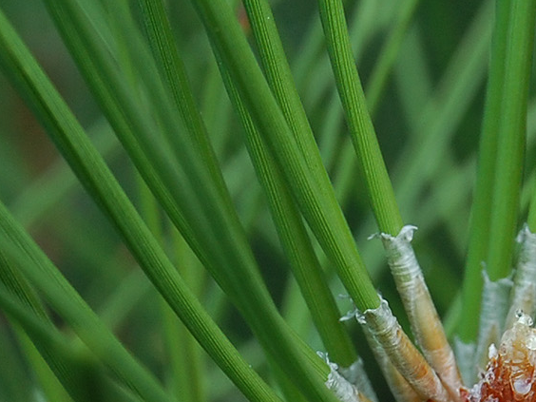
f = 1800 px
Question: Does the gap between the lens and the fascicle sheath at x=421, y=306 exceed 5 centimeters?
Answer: yes

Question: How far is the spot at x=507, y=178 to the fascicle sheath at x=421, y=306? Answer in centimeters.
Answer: ~1.0 centimeters

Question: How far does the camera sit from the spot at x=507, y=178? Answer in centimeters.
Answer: ~11.2 centimeters

